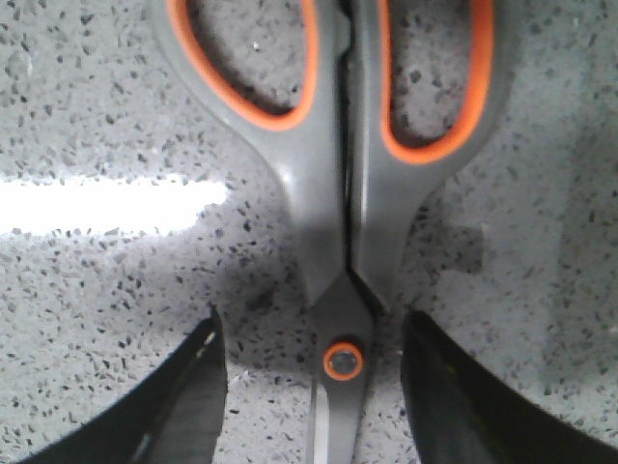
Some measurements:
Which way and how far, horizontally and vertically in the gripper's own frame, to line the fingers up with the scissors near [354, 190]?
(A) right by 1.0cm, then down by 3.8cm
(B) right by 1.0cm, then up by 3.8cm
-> (B) right by 1.0cm, then up by 3.8cm
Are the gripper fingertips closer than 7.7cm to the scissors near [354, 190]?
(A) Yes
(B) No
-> (A) Yes
